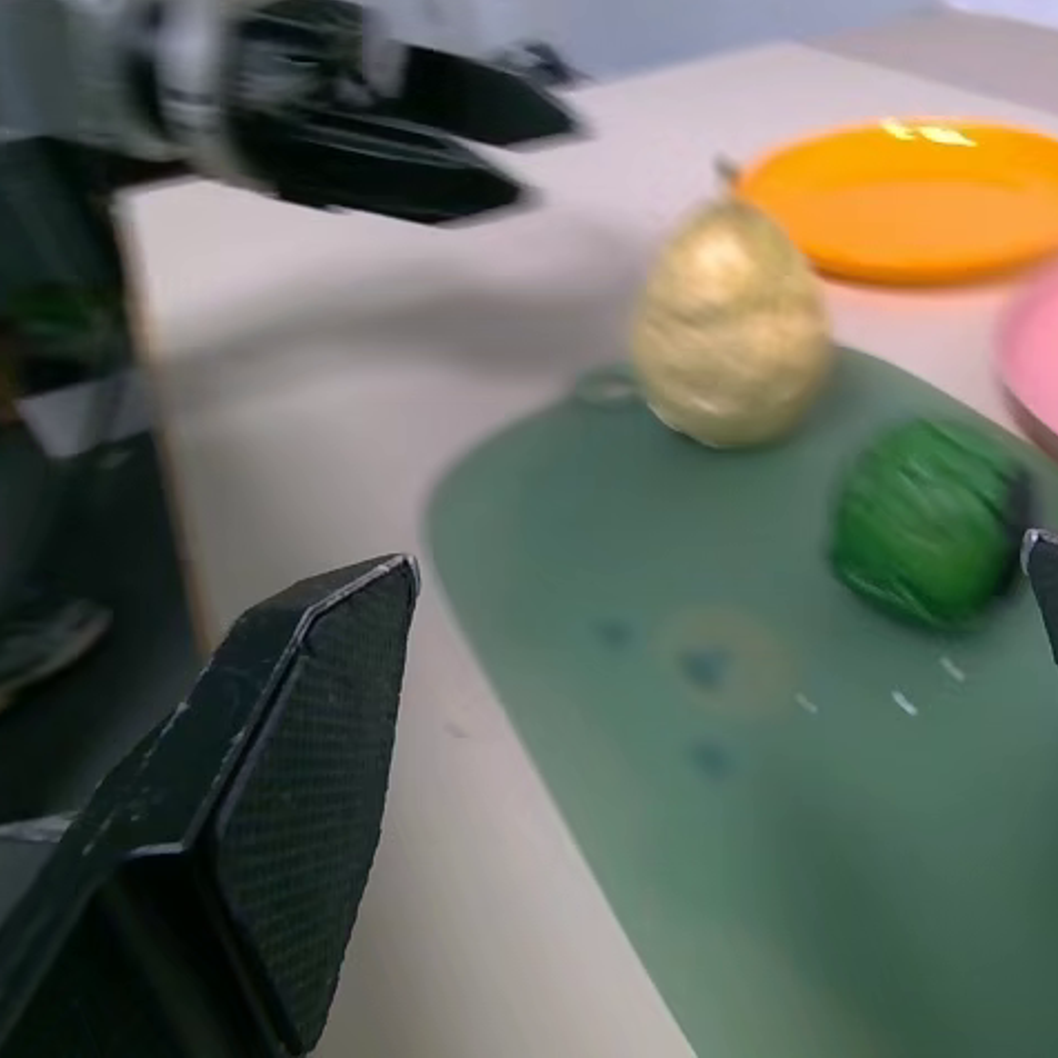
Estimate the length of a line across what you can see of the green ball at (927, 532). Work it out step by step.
Real span ≈ 5.5 cm
Edges: (905, 619), (956, 424)
Span in the image = √((956 − 905)² + (619 − 424)²) = 202 px
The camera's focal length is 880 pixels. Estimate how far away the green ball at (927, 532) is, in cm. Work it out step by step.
Distance = focal length × real span ÷ span in the image = 880 × 5.5 ÷ 202 = 24.0 cm
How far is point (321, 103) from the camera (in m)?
0.280
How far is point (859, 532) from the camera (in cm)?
23.8
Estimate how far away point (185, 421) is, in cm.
40.3
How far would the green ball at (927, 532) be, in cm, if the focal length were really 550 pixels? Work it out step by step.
Distance = focal length × real span ÷ span in the image = 550 × 5.5 ÷ 202 = 15.0 cm
